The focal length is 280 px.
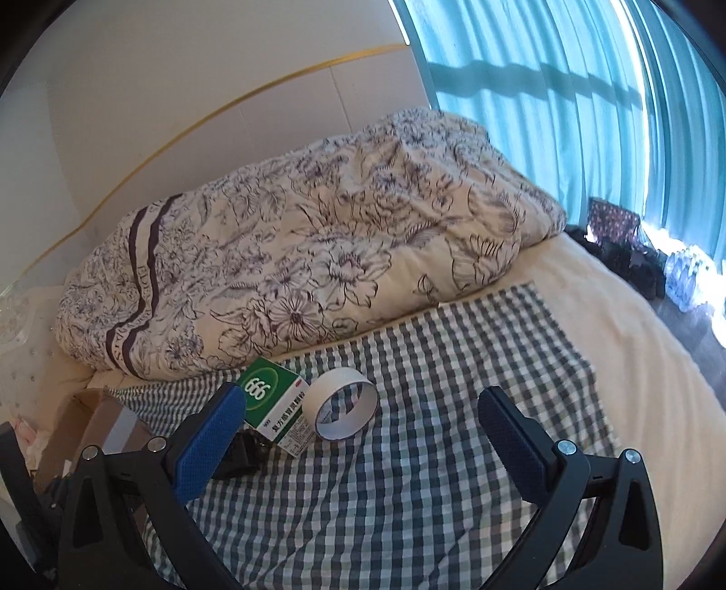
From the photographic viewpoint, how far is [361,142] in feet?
1.834

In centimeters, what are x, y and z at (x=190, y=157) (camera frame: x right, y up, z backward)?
(-76.3, 65.5, -94.4)

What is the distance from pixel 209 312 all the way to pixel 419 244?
1.264ft

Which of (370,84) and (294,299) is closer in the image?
(294,299)

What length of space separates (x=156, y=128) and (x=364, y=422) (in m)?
1.462

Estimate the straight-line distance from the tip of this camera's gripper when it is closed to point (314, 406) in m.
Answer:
0.153

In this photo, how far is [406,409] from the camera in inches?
11.55

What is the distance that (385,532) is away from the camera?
0.192 metres

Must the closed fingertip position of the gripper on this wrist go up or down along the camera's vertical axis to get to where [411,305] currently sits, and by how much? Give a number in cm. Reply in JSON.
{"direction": "up", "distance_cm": 3.6}

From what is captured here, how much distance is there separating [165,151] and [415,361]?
1.373 metres

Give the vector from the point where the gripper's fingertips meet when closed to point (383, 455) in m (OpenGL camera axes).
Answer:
(0.020, -0.119, -0.129)

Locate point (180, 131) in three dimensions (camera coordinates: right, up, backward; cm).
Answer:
(-81.3, 77.1, -87.1)

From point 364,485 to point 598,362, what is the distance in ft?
0.949

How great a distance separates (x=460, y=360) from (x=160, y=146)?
145.1 centimetres

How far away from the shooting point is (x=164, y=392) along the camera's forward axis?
1.487 ft

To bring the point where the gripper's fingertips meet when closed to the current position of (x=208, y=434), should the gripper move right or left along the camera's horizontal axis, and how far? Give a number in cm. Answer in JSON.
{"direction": "left", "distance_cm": 5.4}

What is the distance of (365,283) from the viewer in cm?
39.4

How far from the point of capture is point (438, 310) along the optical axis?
372mm

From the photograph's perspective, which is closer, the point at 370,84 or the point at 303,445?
the point at 303,445

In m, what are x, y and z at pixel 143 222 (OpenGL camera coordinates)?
(-0.712, 0.267, -0.673)

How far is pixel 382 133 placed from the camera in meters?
0.529

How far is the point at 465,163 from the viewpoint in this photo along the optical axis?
17.71 inches

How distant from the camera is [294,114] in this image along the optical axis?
2.918 ft

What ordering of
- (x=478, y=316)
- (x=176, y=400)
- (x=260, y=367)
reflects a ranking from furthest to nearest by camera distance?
(x=176, y=400) → (x=478, y=316) → (x=260, y=367)

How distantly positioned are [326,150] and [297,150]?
11.0 cm

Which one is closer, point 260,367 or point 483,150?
point 260,367

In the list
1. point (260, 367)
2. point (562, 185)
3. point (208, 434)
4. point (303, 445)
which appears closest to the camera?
point (208, 434)
